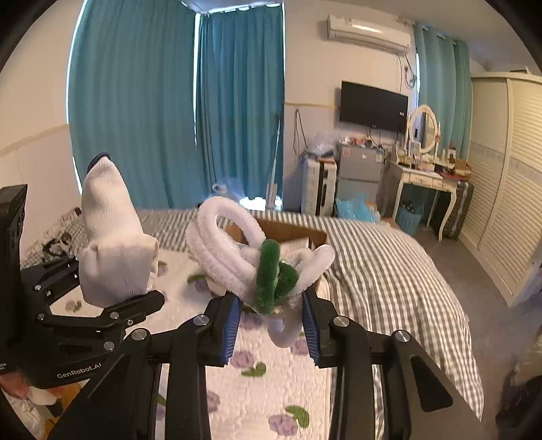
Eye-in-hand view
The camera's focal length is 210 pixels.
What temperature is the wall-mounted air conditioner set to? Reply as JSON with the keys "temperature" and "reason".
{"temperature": null, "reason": "The photo doesn't show the temperature setting, so I can't tell."}

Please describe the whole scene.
This is a bedroom seen from behind a black gripper, with a bed covered in floral and striped fabric and a cardboard box on it. Blue-green curtains hang at the back, and a dark screen and an air conditioner are mounted on the wall. A dressing table with a mirror and a pale wardrobe stand on the right.

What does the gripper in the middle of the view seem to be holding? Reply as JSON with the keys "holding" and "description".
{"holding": true, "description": "a soft white item with a dark green part in its middle"}

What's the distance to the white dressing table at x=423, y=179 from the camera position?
It's 1.50 meters away.

